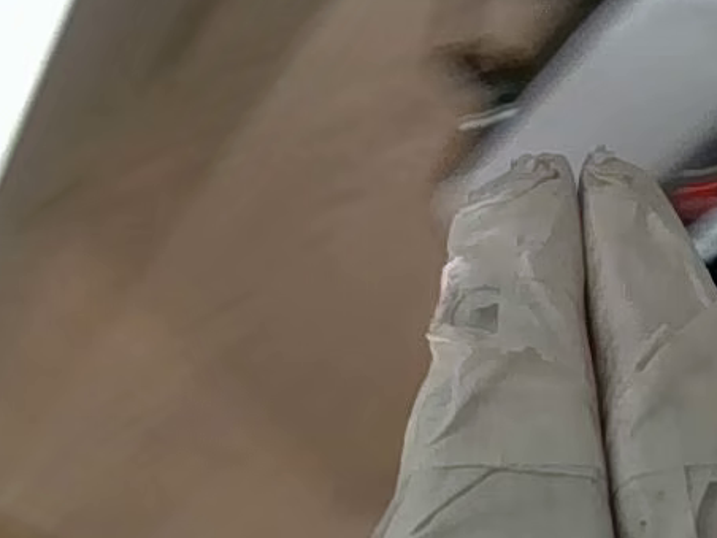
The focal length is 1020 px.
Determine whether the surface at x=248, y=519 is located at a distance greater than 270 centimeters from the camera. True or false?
false
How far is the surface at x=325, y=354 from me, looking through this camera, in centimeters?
The depth is 125.4 centimeters.
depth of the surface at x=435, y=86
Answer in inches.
The surface at x=435, y=86 sits about 36.1 inches away.
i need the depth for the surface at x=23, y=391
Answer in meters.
Somewhere near 1.527 meters.
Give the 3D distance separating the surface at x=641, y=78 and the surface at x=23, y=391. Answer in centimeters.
It's about 118.7 centimeters.
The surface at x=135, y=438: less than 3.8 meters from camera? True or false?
true
